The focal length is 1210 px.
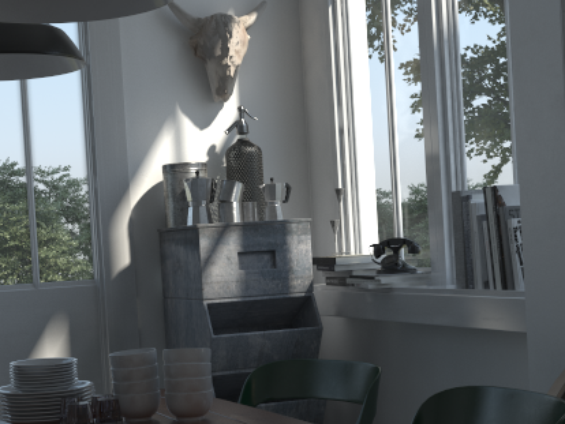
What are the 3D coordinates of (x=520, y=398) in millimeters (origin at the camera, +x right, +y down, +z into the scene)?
(636, 501, 3256)

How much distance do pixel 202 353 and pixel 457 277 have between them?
1197 millimetres

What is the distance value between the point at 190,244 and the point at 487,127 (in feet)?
4.46

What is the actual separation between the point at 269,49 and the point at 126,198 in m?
1.01

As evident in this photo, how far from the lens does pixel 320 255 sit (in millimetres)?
5802

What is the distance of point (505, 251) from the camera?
404 cm

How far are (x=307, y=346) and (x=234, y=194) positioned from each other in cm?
74

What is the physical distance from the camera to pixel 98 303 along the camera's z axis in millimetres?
5506

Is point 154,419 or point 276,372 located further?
point 276,372

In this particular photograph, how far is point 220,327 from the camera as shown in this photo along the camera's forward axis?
5.23m

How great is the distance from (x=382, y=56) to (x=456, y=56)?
0.63m

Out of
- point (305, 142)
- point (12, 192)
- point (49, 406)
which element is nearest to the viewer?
point (49, 406)

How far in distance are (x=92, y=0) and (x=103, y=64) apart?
6.07ft

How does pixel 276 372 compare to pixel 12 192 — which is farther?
pixel 12 192

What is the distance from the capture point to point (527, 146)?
3829 mm

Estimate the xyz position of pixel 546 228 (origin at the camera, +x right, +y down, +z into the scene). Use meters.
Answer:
(0.80, 0.05, 3.75)

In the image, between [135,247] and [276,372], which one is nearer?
[276,372]

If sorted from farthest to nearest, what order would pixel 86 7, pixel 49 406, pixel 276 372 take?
pixel 276 372 > pixel 86 7 > pixel 49 406

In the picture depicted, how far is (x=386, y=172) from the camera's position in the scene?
17.3ft

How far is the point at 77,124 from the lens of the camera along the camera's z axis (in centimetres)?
553

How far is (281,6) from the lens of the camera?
19.3 ft

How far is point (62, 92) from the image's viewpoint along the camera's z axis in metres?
5.52

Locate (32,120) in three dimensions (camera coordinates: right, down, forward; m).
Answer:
(-1.13, -0.41, 5.45)
